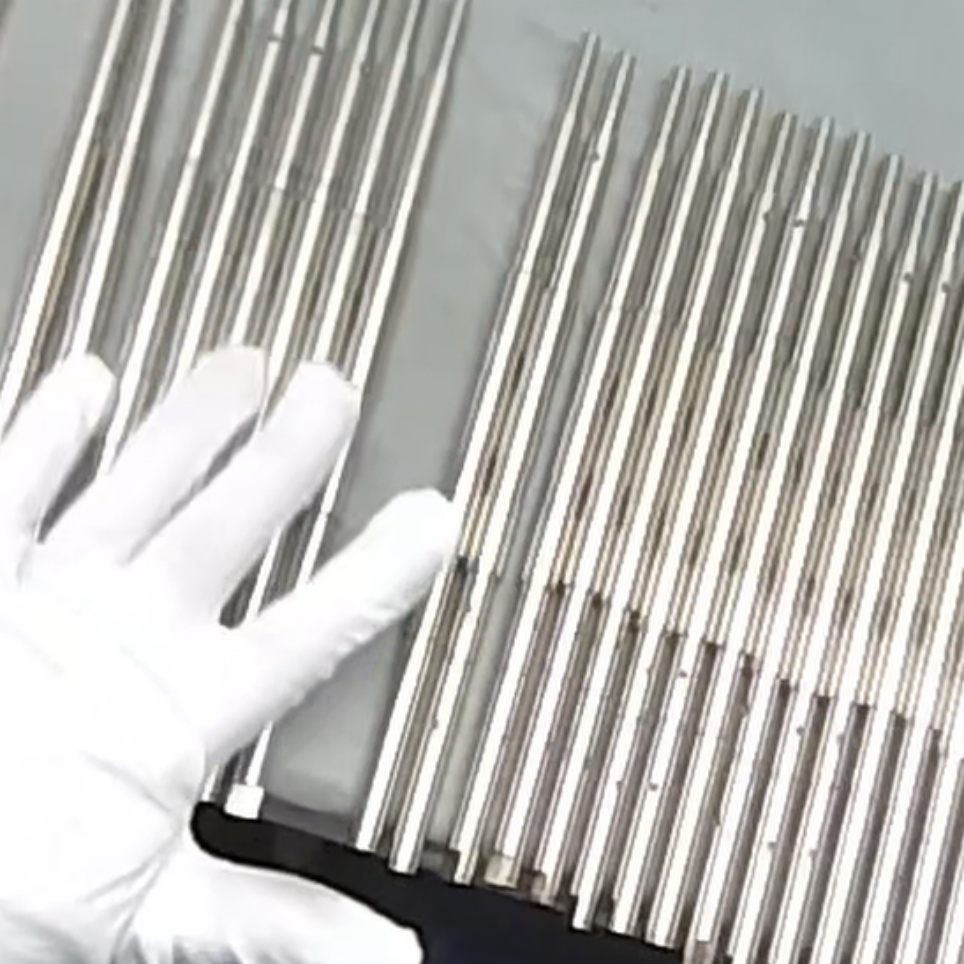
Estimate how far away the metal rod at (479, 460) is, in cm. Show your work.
Edge pixels: (603, 51), (388, 858)
True size ≈ 20.3 cm
Apparent size = √((603 − 388)² + (858 − 51)²) = 835 px
Focal length ≈ 1410 px
Distance from the camera = focal length × true size / apparent size = 1410 × 20.3 / 835 = 34.3 cm
